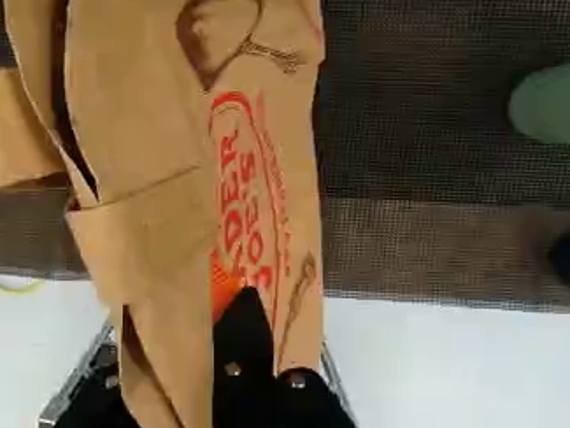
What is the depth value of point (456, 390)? Approximately 1347 mm.
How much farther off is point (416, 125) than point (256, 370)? 348 mm more distance.
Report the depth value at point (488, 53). 473 mm, roughly.
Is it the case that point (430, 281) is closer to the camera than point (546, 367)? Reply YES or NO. YES
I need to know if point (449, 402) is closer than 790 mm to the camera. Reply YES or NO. NO
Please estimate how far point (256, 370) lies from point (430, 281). Roughly 425 mm in a straight line.
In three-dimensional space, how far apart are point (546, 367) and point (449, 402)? About 285 mm apart.
